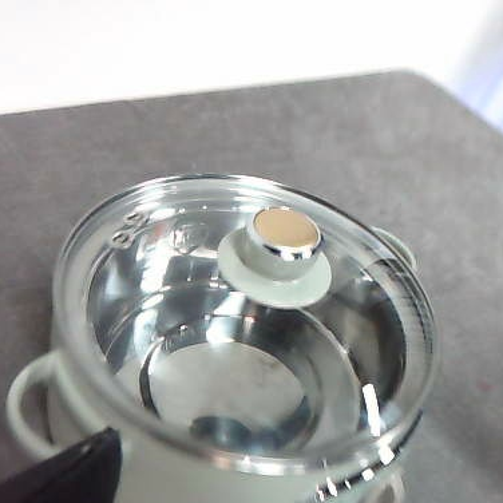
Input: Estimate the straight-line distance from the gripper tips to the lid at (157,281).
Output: 0.322 m
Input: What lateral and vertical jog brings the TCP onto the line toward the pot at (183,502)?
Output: 0.076 m left, 0.135 m down
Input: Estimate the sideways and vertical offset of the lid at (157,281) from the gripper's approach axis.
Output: 0.118 m left, 0.051 m down
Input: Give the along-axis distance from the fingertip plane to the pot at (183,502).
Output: 0.159 m
